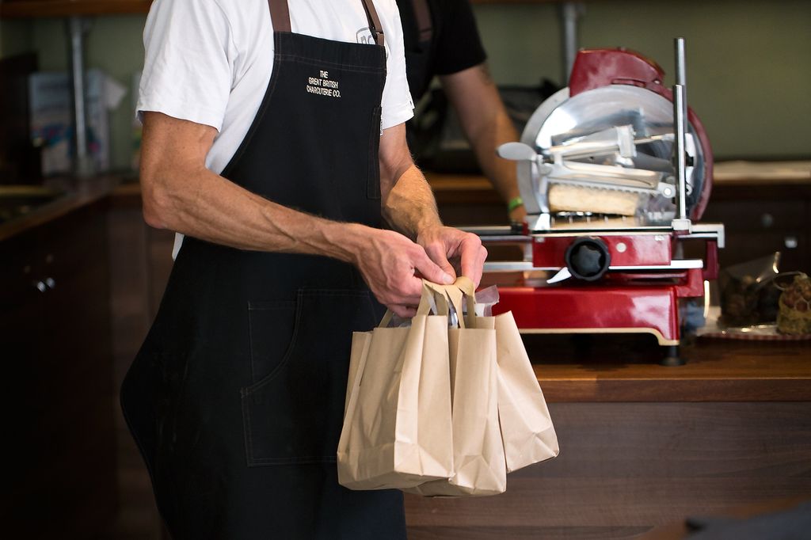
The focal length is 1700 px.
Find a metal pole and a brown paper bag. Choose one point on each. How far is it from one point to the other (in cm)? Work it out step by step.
Metal pole: pixel (681, 138), depth: about 277.2 cm
Brown paper bag: pixel (471, 412), depth: about 224.5 cm
Gap in the image plane: about 54.2 cm
Depth gap = 277.2 - 224.5 = 52.7 cm
Distance = sqrt(gap in the image plane^2 + depth gap^2) = sqrt(54.2^2 + 52.7^2) = 75.6 cm
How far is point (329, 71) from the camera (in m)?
2.550
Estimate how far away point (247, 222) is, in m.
2.379
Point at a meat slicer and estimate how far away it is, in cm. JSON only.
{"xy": [610, 203], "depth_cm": 293.8}
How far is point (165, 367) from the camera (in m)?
2.571
